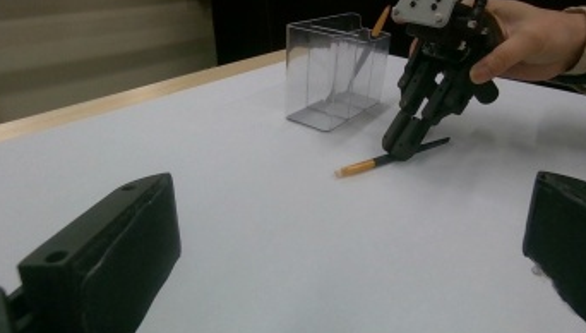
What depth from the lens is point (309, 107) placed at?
39.0 cm

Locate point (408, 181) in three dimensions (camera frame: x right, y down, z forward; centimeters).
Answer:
(10.0, 1.3, 31.6)

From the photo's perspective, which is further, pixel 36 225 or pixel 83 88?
pixel 83 88

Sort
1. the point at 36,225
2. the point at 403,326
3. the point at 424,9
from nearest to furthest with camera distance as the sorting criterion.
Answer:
the point at 403,326 < the point at 36,225 < the point at 424,9

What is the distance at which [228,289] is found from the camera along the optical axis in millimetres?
214

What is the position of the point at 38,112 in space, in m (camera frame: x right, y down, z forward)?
(-0.915, -0.195, 1.382)

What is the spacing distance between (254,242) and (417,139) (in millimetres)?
179

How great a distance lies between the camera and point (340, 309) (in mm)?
203

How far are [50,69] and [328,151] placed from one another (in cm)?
139.2

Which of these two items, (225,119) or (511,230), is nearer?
(511,230)

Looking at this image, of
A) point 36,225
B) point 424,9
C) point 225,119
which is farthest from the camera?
point 225,119

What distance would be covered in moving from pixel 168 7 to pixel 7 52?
2.069ft

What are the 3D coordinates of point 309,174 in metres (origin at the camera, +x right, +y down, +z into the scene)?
(0.014, 0.007, 0.320)

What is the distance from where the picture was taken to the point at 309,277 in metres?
0.222

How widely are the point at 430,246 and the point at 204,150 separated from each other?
0.215m

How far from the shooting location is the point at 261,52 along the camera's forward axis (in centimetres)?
153.0

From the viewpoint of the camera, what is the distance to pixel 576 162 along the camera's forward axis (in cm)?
35.3

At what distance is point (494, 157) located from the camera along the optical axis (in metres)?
0.356

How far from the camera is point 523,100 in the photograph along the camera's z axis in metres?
0.495

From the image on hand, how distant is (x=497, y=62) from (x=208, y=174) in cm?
25.6

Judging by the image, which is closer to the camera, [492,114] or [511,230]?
[511,230]

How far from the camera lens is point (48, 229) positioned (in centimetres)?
25.3

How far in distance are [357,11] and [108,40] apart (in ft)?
3.202
